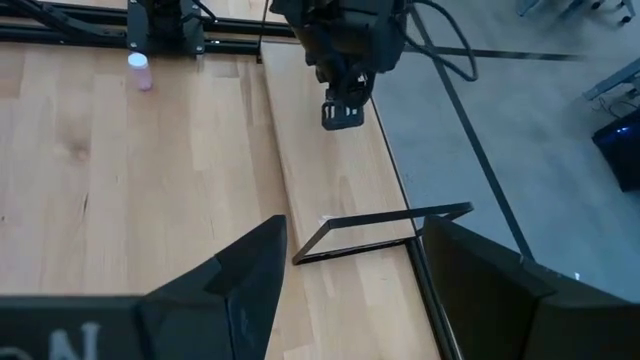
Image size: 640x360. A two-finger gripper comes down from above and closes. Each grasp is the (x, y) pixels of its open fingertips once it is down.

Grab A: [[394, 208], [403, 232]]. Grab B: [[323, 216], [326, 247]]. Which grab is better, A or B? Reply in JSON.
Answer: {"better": "B", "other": "off_balance"}

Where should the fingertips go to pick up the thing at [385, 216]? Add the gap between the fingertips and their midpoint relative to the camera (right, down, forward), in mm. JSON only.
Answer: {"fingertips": [[360, 213], [368, 239]], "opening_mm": 32, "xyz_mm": [53, 59, 387]}

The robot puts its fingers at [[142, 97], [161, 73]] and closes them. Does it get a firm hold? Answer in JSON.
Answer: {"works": false, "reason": "slips"}

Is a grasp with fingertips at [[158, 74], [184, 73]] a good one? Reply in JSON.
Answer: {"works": false, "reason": "misses"}

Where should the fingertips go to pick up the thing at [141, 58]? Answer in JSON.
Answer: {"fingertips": [[124, 74], [156, 71]]}

